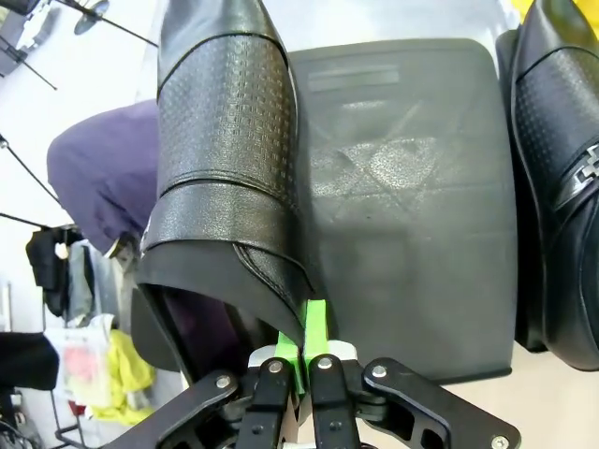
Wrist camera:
### I need to know which is nearer the camera, the black stand near (412, 215) or the spot at (307, 21). Tell me briefly.
Closer: the black stand near (412, 215)

### Is the spot at (545, 226) more in the foreground than the spot at (466, 113)?
yep

### What distance separates the spot at (375, 205) from the camera? Tell me briefly.
Approximately 8.7 in.

### Check if the spot at (91, 153) is closer to camera than the spot at (511, 131).
nope

### Depth estimate for the spot at (168, 383), please. Tell me briefly.
49.4 in or so.

